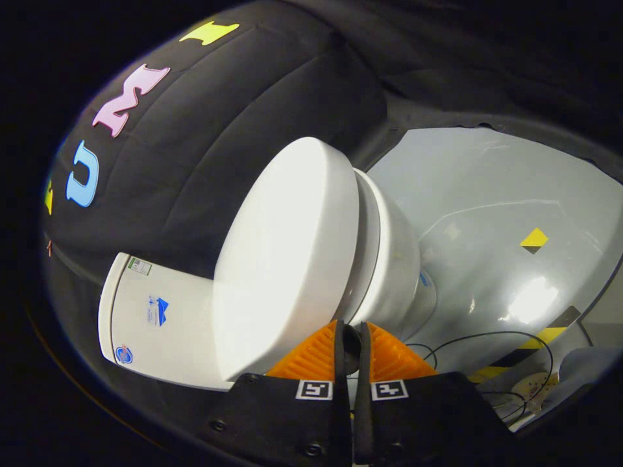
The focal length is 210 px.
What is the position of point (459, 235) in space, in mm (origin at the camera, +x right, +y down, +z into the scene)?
(307, 1, 369)

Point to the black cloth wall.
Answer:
[212, 130]

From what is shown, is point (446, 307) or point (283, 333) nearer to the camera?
point (283, 333)

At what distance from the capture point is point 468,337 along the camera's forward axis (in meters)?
0.258

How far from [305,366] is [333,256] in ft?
0.260

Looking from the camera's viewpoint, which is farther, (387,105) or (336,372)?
(387,105)

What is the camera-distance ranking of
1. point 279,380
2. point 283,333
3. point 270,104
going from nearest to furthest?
1. point 279,380
2. point 283,333
3. point 270,104

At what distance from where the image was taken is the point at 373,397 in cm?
5.5

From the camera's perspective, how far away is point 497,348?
20.0 centimetres

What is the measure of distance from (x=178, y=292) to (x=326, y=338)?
48.4 cm

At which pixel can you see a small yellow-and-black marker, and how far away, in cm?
(535, 240), 21.5 cm

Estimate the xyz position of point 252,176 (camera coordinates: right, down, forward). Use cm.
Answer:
(-21.7, -23.2, 71.9)

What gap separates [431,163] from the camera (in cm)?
51.2

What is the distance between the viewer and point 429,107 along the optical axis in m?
0.519

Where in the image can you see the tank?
(154, 318)

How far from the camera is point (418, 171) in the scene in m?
0.543

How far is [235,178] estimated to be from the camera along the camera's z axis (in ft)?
2.298

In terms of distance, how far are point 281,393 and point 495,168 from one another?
561 mm

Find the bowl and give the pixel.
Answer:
[396,278]

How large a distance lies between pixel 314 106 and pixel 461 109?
0.485 meters

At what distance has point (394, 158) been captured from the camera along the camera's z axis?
0.667 metres

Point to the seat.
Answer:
(369,240)
